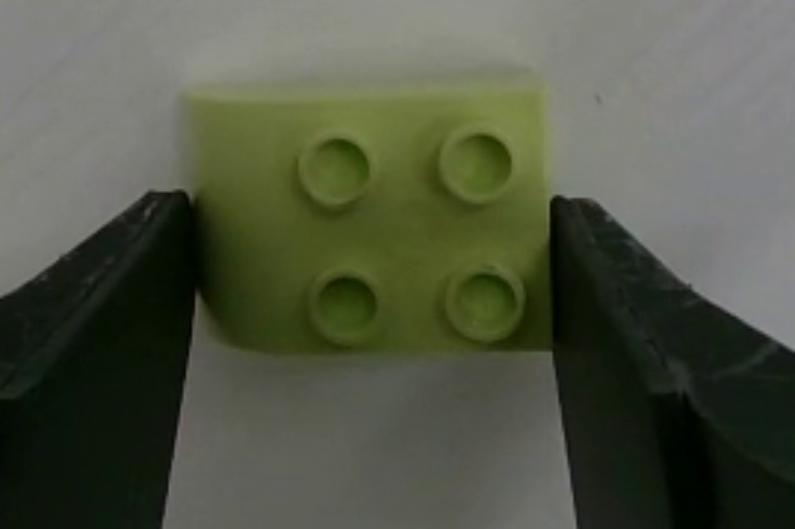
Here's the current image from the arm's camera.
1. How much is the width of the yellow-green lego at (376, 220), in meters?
0.043
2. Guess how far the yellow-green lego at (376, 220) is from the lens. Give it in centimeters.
13.9
